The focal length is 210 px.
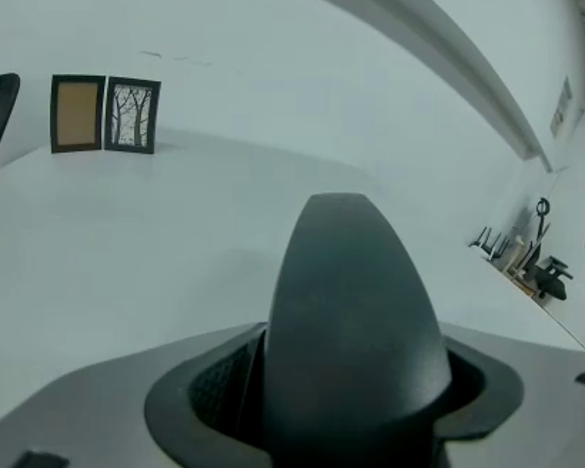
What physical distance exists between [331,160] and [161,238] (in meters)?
0.701

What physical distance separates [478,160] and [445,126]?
1.497 ft

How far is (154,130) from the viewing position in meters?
0.397

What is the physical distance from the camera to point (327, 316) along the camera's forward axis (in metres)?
0.082

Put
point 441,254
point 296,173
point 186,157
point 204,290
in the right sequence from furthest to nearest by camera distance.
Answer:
point 296,173 → point 186,157 → point 441,254 → point 204,290

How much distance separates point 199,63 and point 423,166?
1037 mm

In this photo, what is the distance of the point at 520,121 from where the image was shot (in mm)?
774

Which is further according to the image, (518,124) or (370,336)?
(518,124)

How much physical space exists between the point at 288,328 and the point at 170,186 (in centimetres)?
33.1

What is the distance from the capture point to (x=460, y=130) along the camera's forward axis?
83.8 cm

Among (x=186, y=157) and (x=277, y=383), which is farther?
(x=186, y=157)

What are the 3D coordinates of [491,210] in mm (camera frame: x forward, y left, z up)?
(1320, -1664, 188)

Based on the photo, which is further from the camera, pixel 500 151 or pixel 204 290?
pixel 500 151

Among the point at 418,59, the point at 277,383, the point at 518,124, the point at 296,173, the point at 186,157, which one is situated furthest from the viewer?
the point at 518,124

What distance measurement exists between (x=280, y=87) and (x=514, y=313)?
0.831 metres

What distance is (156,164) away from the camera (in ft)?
1.248

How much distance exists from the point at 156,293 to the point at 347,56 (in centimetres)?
83.0

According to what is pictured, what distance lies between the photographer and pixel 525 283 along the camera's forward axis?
1047 mm

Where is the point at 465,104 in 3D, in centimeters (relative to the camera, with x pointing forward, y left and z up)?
(75.5, -85.4, 67.1)

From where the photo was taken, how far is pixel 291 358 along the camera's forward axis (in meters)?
0.074

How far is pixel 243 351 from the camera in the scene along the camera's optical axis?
8.6 centimetres

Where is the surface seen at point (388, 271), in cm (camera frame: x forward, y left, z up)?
(9.0, -4.3, -1.8)

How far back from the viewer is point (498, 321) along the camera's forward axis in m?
0.201
